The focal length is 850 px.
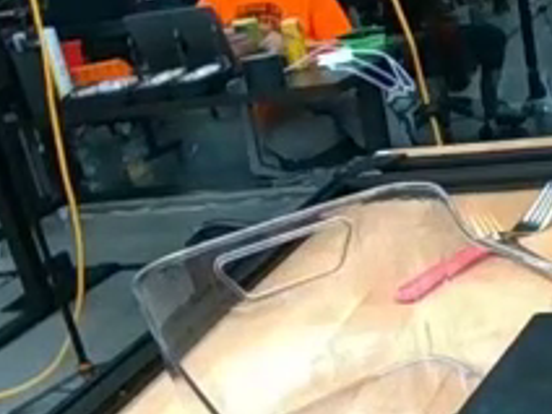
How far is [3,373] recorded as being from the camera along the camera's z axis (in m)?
2.885

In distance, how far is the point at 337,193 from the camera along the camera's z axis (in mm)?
835

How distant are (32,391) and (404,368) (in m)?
2.373

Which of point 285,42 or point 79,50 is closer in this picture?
point 285,42

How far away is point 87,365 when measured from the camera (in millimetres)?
2608

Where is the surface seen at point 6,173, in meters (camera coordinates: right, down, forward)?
(-0.802, -0.106, 2.882)

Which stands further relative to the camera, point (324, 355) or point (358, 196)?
point (358, 196)

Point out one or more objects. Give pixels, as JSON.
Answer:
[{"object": "clear container", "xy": [318, 347]}]

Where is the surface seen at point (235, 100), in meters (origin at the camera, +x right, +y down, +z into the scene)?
(-0.092, -0.280, 2.296)

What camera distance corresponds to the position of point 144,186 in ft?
13.306

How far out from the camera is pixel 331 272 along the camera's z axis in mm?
668

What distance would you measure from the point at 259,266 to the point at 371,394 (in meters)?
0.244

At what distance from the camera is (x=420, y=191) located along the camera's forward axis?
0.808 meters

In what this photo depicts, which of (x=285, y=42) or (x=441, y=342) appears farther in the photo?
(x=285, y=42)

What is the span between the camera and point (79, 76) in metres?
2.682

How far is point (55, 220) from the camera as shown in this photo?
3.667 meters

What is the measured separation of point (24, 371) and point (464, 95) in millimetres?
1965

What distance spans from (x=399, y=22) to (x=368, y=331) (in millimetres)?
2907
